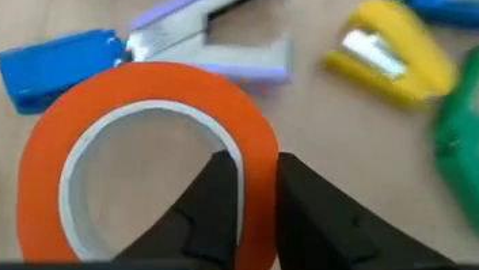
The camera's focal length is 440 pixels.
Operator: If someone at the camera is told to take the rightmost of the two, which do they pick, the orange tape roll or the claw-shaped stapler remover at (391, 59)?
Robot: the claw-shaped stapler remover
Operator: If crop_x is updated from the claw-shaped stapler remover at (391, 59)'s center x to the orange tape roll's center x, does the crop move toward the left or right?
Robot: left
